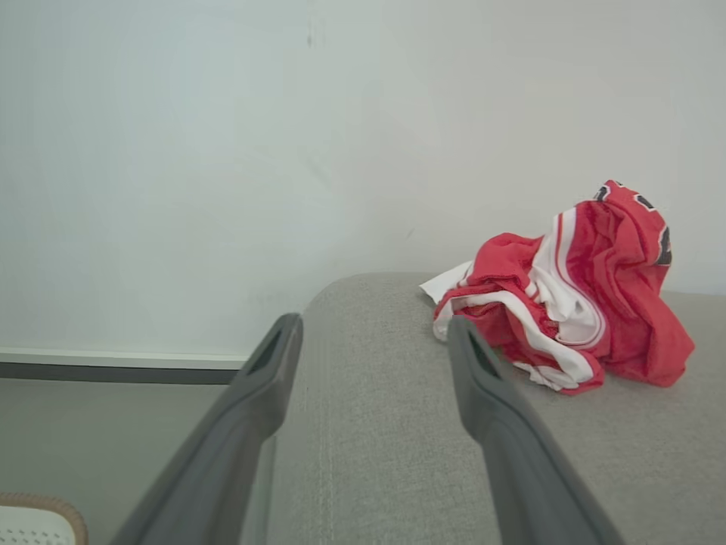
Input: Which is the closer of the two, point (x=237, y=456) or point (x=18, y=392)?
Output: Point (x=237, y=456) sits closer.
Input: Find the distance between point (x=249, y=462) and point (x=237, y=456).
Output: 7 mm
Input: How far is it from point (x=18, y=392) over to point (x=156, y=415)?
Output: They're about 255 mm apart.
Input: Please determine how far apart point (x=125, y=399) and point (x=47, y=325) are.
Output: approx 183 mm
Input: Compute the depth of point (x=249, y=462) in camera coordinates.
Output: About 72 mm from the camera.
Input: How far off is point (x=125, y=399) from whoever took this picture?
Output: It's roughly 668 mm from the lens.
